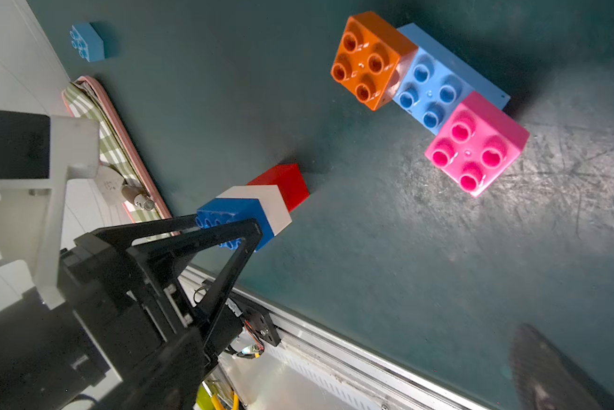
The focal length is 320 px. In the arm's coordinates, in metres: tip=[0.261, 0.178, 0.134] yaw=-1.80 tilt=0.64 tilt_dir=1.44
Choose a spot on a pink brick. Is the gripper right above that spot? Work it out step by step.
Pink brick: at (478, 144)
Going straight down, the gripper lands at: (479, 169)
Error right in the picture ≈ 0.005 m
Error up in the picture ≈ 0.031 m
Picture right, in the arm's axes = (cos(yaw), sin(yaw)) = (cos(-1.80), sin(-1.80)) = (-0.227, -0.974)
Picture up, in the arm's axes = (-sin(yaw), cos(yaw)) = (0.974, -0.227)
Move = error right × picture right + error up × picture up = 0.005 × (-0.227, -0.974) + 0.031 × (0.974, -0.227) = (0.029, -0.012) m
Goal = tip + move = (0.261, 0.178) + (0.029, -0.012) = (0.290, 0.166) m
Distance to move = √(0.029² + (-0.012)²) = 0.031 m
Lined up (within 0.02 m)? 0.031 ≥ 0.02, so no
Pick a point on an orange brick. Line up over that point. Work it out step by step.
Orange brick: at (371, 65)
Going straight down, the gripper lands at: (479, 169)
Error right in the picture ≈ -0.048 m
Error up in the picture ≈ 0.056 m
Picture right, in the arm's axes = (cos(yaw), sin(yaw)) = (cos(-1.80), sin(-1.80)) = (-0.227, -0.974)
Picture up, in the arm's axes = (-sin(yaw), cos(yaw)) = (0.974, -0.227)
Move = error right × picture right + error up × picture up = -0.048 × (-0.227, -0.974) + 0.056 × (0.974, -0.227) = (0.065, 0.034) m
Goal = tip + move = (0.261, 0.178) + (0.065, 0.034) = (0.326, 0.212) m
Distance to move = √(0.065² + 0.034²) = 0.073 m
Already lined up (within 0.02 m)? 0.073 ≥ 0.02, so no
